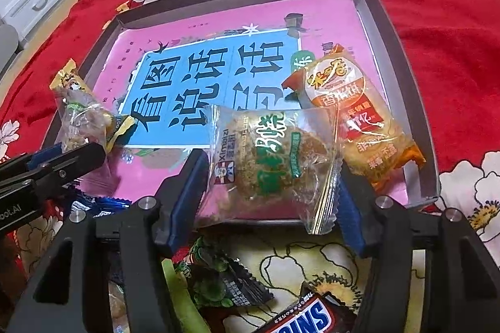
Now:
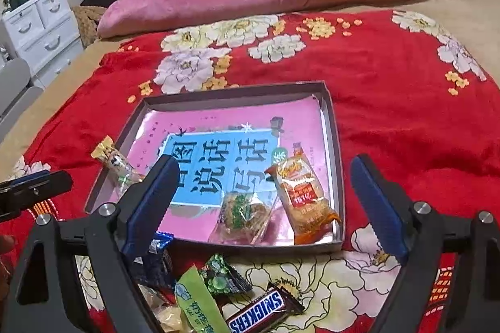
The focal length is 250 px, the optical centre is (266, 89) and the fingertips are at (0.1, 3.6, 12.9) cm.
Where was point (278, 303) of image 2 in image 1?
[322, 322]
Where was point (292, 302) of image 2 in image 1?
[347, 318]
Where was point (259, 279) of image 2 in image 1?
[286, 276]
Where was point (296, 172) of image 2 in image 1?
[338, 79]
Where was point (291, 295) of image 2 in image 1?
[344, 304]
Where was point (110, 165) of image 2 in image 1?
[65, 94]
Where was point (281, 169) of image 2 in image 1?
[311, 76]
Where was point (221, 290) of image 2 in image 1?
[218, 303]
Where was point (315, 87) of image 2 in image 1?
out of view
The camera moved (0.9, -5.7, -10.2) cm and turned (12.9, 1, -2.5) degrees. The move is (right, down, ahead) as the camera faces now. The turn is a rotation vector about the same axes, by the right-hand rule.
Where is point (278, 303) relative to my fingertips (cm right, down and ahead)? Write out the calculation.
Same point in image 1: (322, 322)
Lens distortion: large, but it mostly cancels out here
Corrected for the turn = (322, 322) rotated by (-12.9, -1, 2.5) degrees = (319, 460)
Parallax in y = 460 − 303 = 157 px
Pixels from centre = 460 − 89 = 371 px
Depth = (focal length × move down − pixels from centre × move ahead) / parallax = (250 × (-5.7) − 371 × (-10.2)) / 157 = (-1425 − (-3784.2)) / 157 = 2359.2 / 157 = 15.0 cm
Right of the camera ≈ 1.0 cm
Down from the camera ≈ 17.7 cm
Offset = (right, down, depth) − fingertips = (1.0, 17.7, 15.0) − (0.1, 3.6, 12.9) = (0.9, 14.1, 2.1) cm
Is that point where the fingertips would close? no
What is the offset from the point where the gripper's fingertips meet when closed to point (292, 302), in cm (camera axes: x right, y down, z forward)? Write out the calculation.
Same point in image 1: (347, 318)
Lens distortion: large, but it mostly cancels out here
Corrected for the turn = (347, 318) rotated by (-12.9, -1, 2.5) degrees = (351, 454)
Parallax in y = 454 − 302 = 152 px
Pixels from centre = 454 − 89 = 365 px
Depth = (focal length × move down − pixels from centre × move ahead) / parallax = (250 × (-5.7) − 365 × (-10.2)) / 152 = (-1425 − (-3723)) / 152 = 2298 / 152 = 15.1 cm
Right of the camera ≈ 2.2 cm
Down from the camera ≈ 17.8 cm
Offset = (right, down, depth) − fingertips = (2.2, 17.8, 15.1) − (0.1, 3.6, 12.9) = (2.1, 14.2, 2.2) cm
Is that point where the fingertips would close? no
